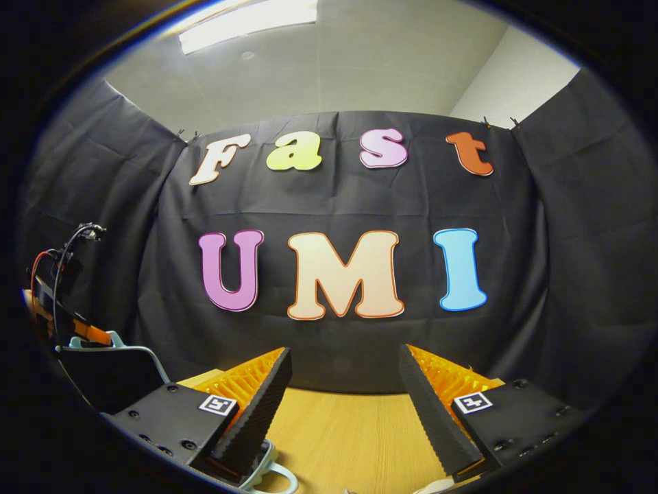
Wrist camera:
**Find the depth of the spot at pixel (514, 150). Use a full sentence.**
The spot at pixel (514, 150) is at a depth of 724 millimeters.

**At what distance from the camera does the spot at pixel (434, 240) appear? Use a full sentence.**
The spot at pixel (434, 240) has a depth from the camera of 707 millimeters.

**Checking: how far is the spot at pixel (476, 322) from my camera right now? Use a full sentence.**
The depth at the spot at pixel (476, 322) is 605 millimeters.

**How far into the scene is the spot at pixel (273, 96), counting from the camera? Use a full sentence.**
The z-distance from the camera to the spot at pixel (273, 96) is 1767 millimeters.

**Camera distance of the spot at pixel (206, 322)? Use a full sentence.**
The depth of the spot at pixel (206, 322) is 699 millimeters.

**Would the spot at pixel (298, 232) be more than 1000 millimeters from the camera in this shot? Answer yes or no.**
No

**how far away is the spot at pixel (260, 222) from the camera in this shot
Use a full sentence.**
The camera sees the spot at pixel (260, 222) at a depth of 754 millimeters.

